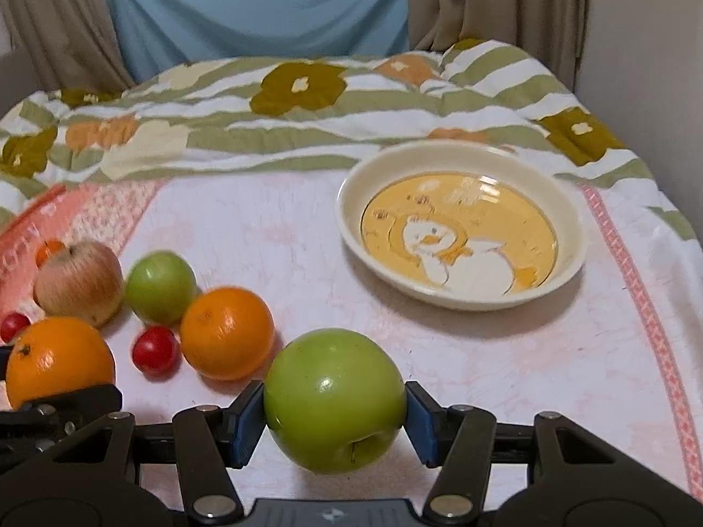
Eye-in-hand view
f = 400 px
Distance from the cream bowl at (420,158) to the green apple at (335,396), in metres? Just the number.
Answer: 0.299
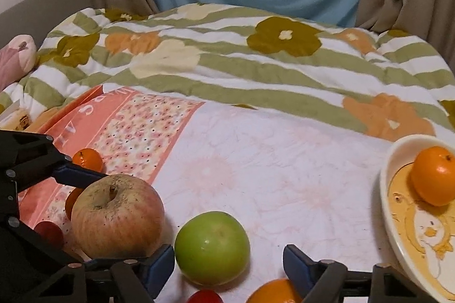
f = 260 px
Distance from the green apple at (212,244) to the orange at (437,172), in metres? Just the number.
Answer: 0.211
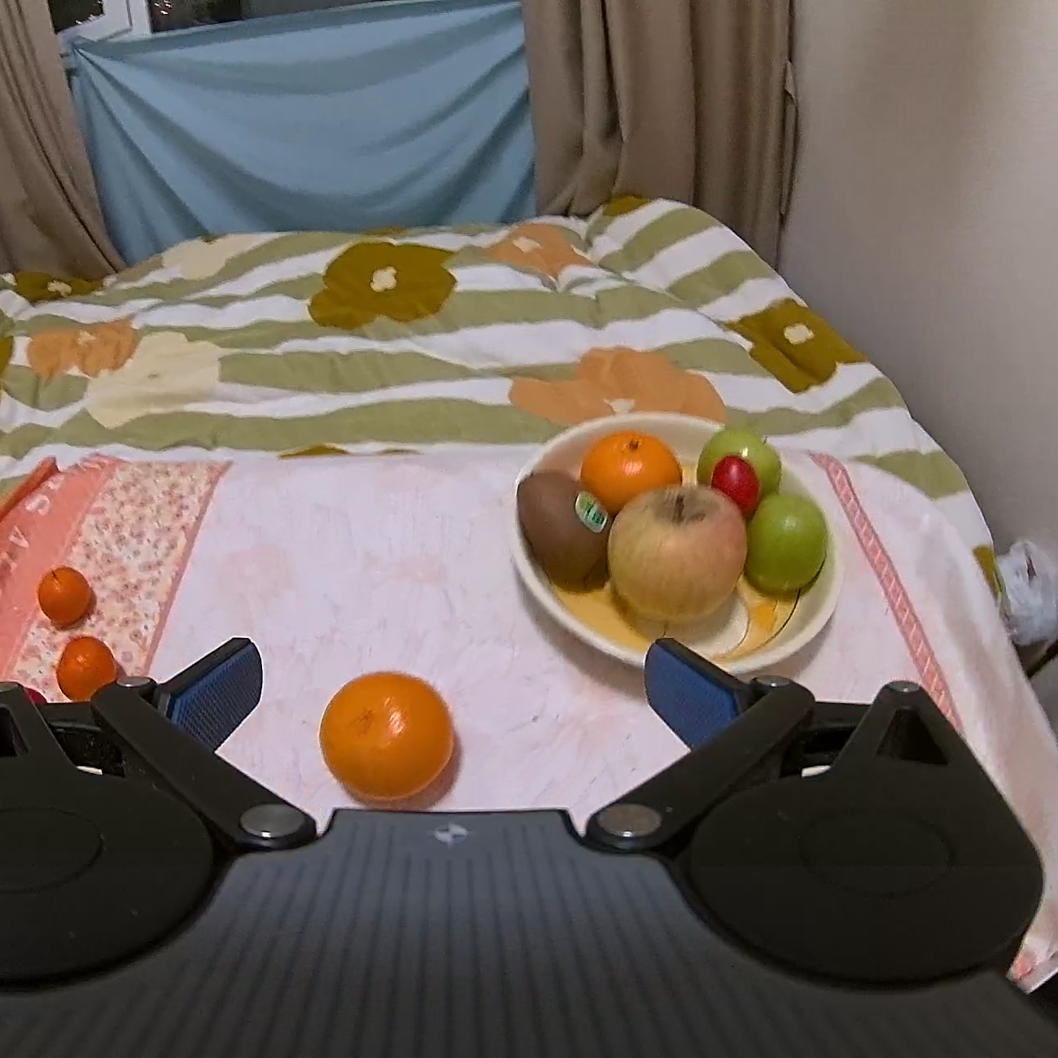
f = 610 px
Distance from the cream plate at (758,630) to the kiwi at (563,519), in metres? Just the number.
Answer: 0.126
